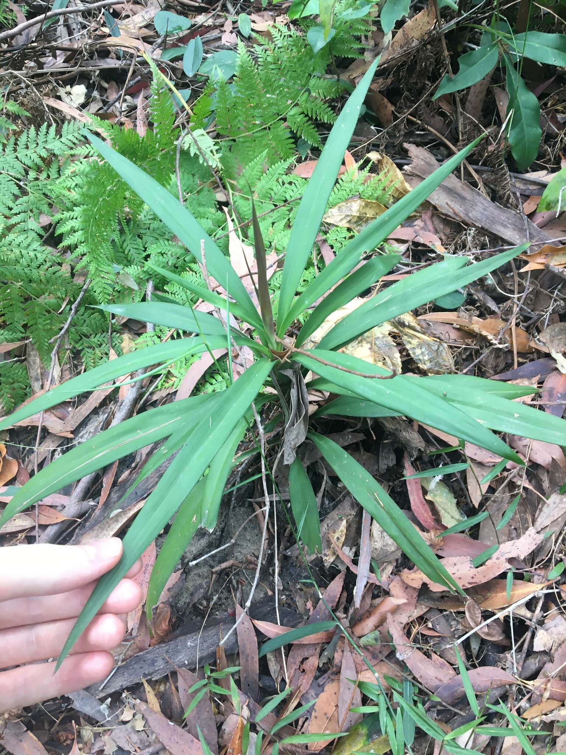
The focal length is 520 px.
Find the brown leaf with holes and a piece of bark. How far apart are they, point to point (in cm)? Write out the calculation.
Brown leaf with holes: pixel (419, 660), depth ≈ 51.9 cm
Piece of bark: pixel (471, 203), depth ≈ 68.1 cm
Difference across the image ≈ 52.0 cm
Depth difference = 68.1 - 51.9 = 16.2 cm
Straight-line distance = sqrt(difference across the image^2 + depth difference^2) = sqrt(52.0^2 + 16.2^2) = 54.5 cm
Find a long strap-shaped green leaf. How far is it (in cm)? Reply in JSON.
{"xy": [174, 486], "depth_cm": 39.5}
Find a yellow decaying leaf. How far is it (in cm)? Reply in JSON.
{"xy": [354, 214], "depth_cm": 67.0}
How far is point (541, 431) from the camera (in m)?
0.391
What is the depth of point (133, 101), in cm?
85.7
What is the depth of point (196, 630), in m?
0.554
